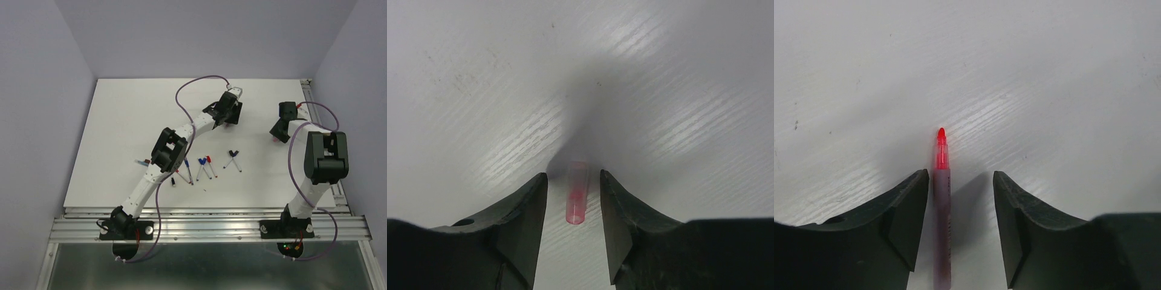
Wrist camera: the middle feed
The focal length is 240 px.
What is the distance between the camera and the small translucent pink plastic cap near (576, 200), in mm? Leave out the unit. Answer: 157
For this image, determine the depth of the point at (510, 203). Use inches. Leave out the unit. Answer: 3.7
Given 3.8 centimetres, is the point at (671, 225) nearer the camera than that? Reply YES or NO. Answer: NO.
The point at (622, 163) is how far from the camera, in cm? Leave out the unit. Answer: 14.8
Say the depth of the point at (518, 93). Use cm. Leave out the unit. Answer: 14.2
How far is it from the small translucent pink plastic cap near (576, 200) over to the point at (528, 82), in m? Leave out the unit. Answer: 0.080
